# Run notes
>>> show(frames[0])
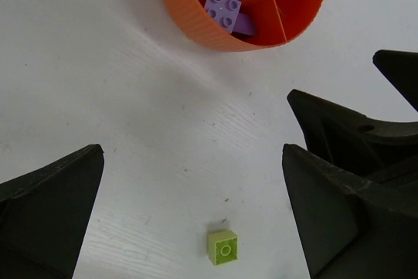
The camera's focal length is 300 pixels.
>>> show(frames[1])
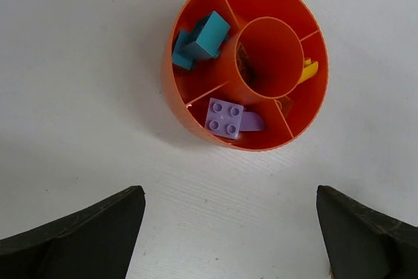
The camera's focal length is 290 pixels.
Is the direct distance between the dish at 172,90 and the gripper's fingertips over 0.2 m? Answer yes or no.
No.

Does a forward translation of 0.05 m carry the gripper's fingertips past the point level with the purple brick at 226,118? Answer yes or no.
No.

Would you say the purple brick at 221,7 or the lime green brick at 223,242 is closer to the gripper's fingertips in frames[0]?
purple brick

